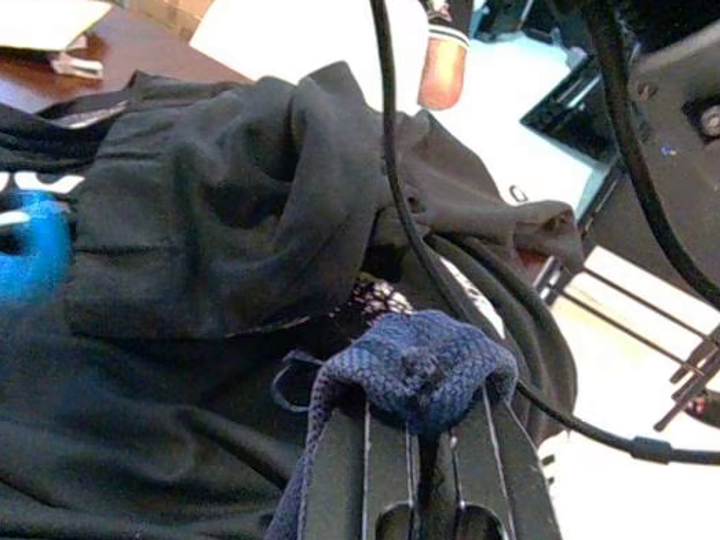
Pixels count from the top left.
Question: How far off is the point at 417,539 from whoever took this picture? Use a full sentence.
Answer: The point at 417,539 appears at a camera distance of 7.6 centimetres.

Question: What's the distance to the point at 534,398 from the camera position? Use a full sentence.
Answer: The depth of the point at 534,398 is 25.2 centimetres.

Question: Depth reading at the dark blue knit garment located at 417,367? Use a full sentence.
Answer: From where the picture was taken, the dark blue knit garment located at 417,367 is about 8.0 centimetres away.

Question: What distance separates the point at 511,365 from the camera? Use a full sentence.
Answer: The camera's distance to the point at 511,365 comes out to 8.7 centimetres.

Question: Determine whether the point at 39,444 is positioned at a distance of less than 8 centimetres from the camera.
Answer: no

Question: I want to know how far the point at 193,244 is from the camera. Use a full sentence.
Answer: The picture puts the point at 193,244 at a depth of 23.8 centimetres.

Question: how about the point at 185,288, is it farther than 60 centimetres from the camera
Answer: no

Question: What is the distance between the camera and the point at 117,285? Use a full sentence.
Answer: By my estimate, the point at 117,285 is 23.5 centimetres from the camera.

